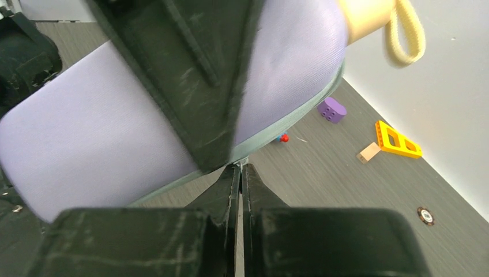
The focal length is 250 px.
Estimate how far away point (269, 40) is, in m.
0.10
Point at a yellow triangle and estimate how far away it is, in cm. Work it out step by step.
Location: (405, 147)
Edge pixels: (376, 131), (416, 158)
Span in pixels = sqrt((416 - 376)^2 + (158 - 131)^2) = 48 px
True span ≈ 12.1 cm
Depth = focal length * true span / span in pixels = 250 * 12.1 / 48 = 63.0 cm
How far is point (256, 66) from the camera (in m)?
0.10
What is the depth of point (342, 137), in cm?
58.6
